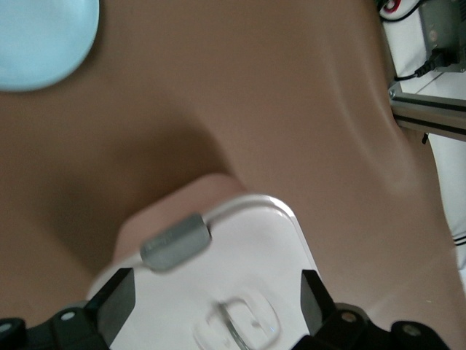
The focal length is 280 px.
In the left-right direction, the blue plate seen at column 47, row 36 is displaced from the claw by 18.7 cm left.
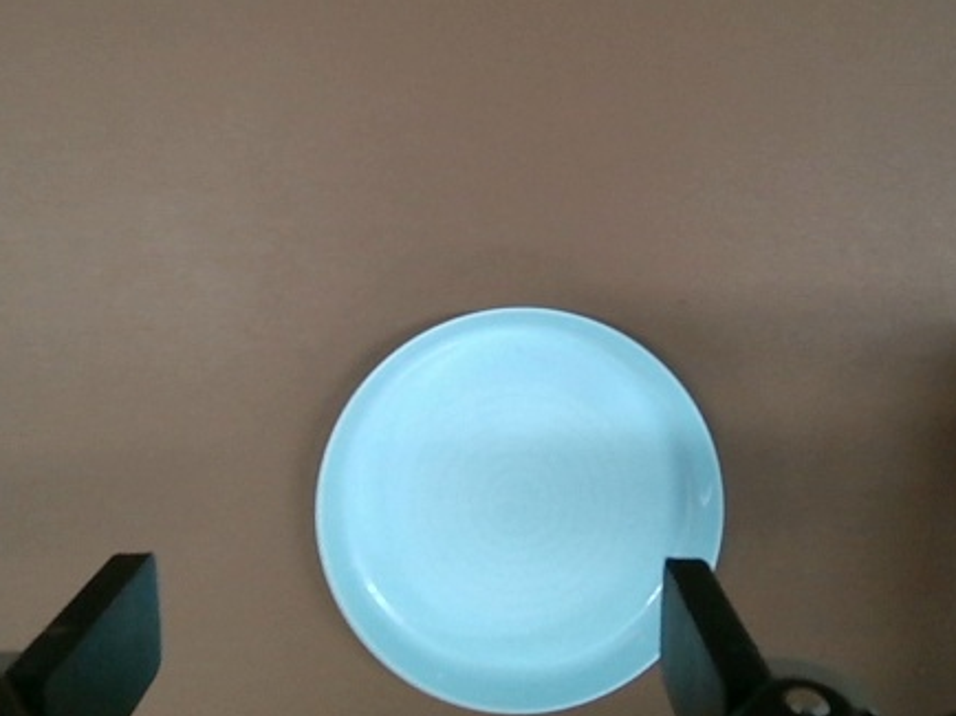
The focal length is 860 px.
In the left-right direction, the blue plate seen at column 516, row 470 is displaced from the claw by 3.5 cm right.
